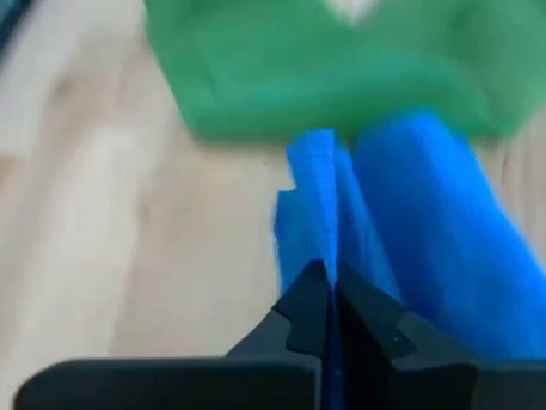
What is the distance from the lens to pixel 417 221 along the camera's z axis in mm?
136

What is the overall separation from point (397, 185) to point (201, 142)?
9.5cm

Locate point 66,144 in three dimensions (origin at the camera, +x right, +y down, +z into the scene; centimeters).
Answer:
(-11.0, -3.2, 21.1)

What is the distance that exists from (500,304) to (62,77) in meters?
0.258

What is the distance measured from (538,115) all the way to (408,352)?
0.141m

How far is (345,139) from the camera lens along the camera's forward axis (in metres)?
0.171

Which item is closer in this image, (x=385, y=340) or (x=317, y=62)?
(x=385, y=340)

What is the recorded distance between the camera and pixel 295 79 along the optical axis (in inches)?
7.31

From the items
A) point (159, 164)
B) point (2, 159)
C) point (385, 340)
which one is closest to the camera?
point (385, 340)

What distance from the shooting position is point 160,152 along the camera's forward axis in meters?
0.191

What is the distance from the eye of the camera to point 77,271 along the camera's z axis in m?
0.170

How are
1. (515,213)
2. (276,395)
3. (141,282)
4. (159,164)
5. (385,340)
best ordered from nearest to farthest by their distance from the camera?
(276,395) < (385,340) < (515,213) < (141,282) < (159,164)

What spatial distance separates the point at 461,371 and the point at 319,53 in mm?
183

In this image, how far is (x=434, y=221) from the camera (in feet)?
0.438

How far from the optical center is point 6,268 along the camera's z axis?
18.1 cm

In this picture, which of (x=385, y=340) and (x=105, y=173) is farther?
(x=105, y=173)

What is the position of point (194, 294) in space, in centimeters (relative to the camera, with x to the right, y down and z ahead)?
(-3.0, 3.5, 15.2)

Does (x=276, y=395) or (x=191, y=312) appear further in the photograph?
(x=191, y=312)

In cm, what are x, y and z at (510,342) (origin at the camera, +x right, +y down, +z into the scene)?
(7.3, 4.2, 11.4)

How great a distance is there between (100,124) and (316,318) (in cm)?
18.4

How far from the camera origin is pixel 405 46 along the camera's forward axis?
0.182 m

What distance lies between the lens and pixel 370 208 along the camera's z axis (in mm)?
143

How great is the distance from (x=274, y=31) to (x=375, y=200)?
120 millimetres
